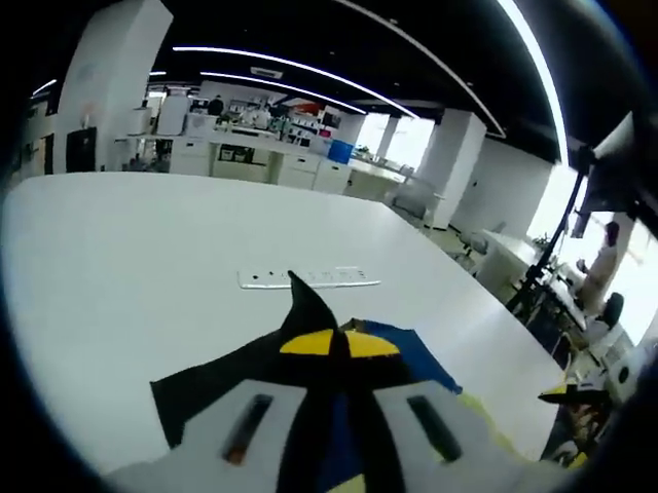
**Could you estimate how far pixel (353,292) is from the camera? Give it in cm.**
42.1 cm

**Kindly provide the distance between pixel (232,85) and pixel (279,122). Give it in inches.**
78.3 in

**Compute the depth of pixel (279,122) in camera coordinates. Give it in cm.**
495.4 cm

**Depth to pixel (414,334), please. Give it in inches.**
13.8 in

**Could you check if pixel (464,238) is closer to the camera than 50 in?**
No

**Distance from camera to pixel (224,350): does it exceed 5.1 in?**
Yes

